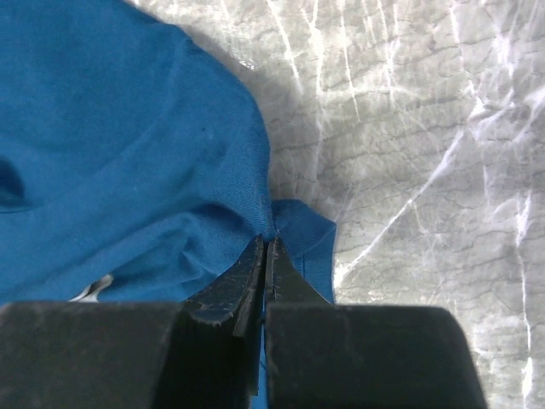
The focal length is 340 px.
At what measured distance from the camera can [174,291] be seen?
0.712 ft

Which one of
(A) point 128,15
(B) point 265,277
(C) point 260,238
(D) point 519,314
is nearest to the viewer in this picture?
(B) point 265,277

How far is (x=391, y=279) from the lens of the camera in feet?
0.66

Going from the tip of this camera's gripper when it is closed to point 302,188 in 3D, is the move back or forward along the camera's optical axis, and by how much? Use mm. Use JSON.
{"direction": "forward", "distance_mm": 42}

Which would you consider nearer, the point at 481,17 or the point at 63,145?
the point at 481,17

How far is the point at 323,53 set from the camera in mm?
162

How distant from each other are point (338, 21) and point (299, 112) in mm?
46

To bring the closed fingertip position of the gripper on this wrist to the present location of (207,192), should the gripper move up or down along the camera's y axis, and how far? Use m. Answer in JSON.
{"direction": "up", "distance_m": 0.025}

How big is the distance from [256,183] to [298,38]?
0.241ft

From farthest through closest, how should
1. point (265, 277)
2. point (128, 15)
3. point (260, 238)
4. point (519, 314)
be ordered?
point (519, 314)
point (128, 15)
point (260, 238)
point (265, 277)

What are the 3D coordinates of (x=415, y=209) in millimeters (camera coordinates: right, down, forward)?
(74, 3, 182)

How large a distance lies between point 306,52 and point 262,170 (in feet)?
0.20

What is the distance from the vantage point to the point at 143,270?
0.21 metres

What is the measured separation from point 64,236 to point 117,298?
0.187 feet

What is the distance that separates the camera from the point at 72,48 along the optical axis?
0.18 m

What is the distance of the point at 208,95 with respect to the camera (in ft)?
0.57

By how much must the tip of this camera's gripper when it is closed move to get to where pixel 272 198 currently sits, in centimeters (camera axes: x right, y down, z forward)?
(0.1, -2.1, 4.8)

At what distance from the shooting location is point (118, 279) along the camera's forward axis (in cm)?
22.1

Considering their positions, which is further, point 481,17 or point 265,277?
point 481,17

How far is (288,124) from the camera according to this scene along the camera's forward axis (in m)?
0.18

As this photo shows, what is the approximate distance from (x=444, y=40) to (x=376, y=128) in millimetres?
48

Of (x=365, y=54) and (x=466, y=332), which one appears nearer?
(x=365, y=54)

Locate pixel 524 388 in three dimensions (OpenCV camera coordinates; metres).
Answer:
(0.156, 0.118, 0.210)

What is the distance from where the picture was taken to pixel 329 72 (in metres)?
0.17

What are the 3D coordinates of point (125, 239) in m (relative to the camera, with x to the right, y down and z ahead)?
(-0.097, 0.023, 0.210)

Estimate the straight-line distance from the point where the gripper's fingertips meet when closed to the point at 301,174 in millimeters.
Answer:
54

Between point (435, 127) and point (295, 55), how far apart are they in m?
0.08
